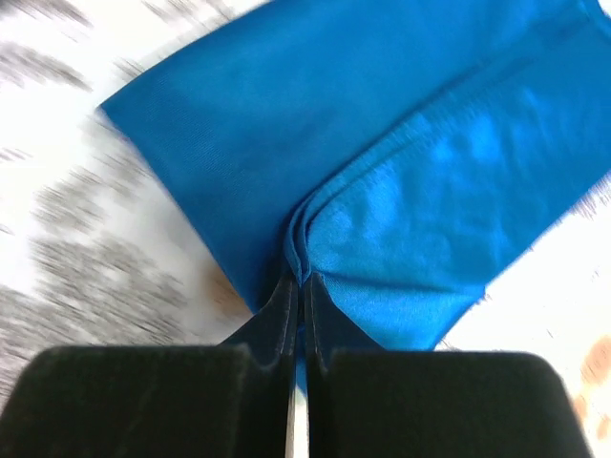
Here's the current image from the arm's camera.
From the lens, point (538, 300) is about 22 centimetres away.
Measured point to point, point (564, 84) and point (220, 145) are 18 centimetres apart.
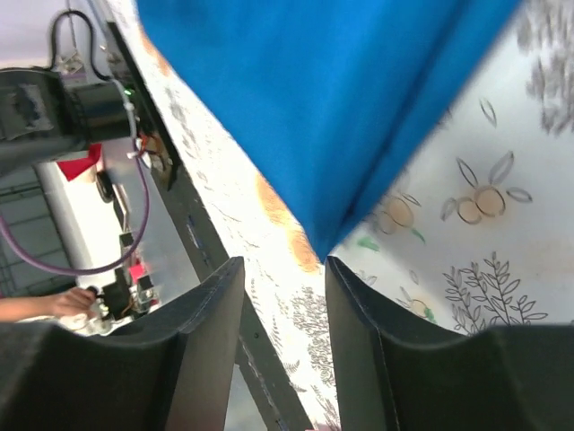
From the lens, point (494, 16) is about 9 centimetres away.
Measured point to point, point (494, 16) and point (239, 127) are 13 centimetres apart.
